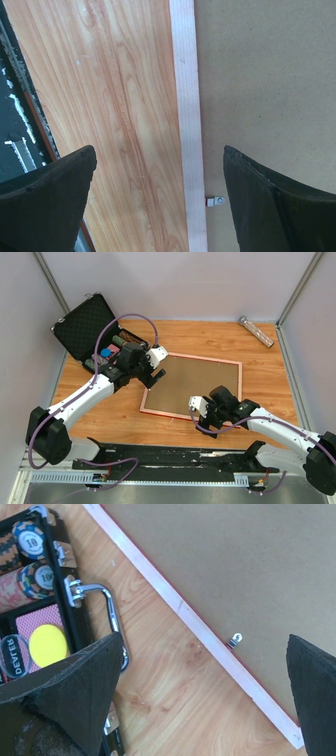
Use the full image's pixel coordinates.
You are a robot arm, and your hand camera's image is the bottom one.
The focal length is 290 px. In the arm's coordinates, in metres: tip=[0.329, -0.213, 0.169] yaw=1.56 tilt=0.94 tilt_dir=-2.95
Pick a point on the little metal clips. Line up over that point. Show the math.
Little metal clips: pixel (234, 639)
Where the gripper would land: (243, 626)
Gap right in the picture: about -0.010 m
Gap up in the picture: about -0.013 m
Picture right, in the arm's axes = (cos(yaw), sin(yaw)) = (cos(1.56), sin(1.56)) = (0.011, 1.000)
Picture up, in the arm's axes = (-sin(yaw), cos(yaw)) = (-1.000, 0.011)
Move = gap right * picture right + gap up * picture up = -0.010 * (0.011, 1.000) + (-0.013) * (-1.000, 0.011) = (0.013, -0.010) m
Goal = tip + move = (0.329, -0.213) + (0.013, -0.010) = (0.342, -0.223) m
Length of the move = sqrt(0.013^2 + (-0.010)^2) = 0.016 m
Lined up before moving (within 0.02 m)? 0.016 < 0.02, so yes
